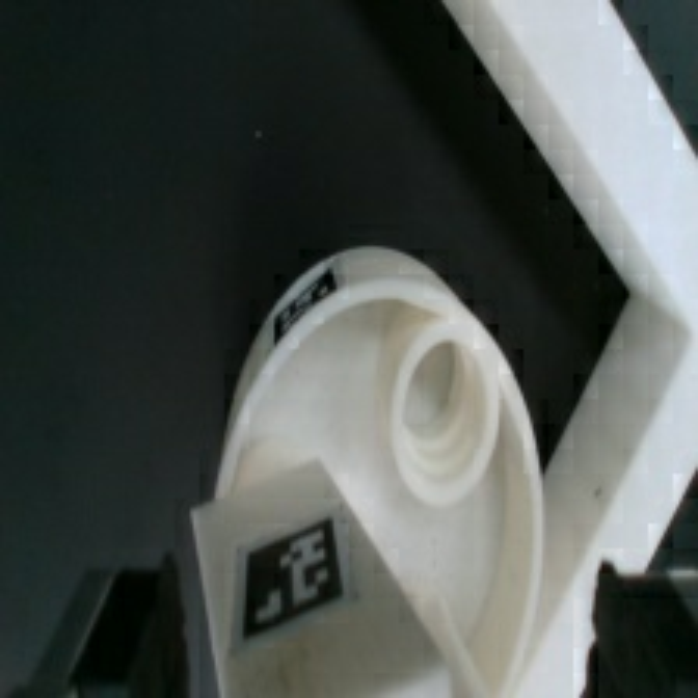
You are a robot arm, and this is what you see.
Question: Quick one: pixel x=107, y=609 nearer the lens than pixel x=437, y=328? True or false?
Answer: True

Question: Please tell me whether pixel x=32, y=166 or the tagged leg at x=306, y=571 is farther from the camera.
Answer: Pixel x=32, y=166

Question: Is the separation between the seat at x=359, y=422 and the camera under 12 centimetres? True or false?
Answer: False

Question: I'm checking: pixel x=369, y=269 further than 18 centimetres from the camera? True or false?
Answer: False

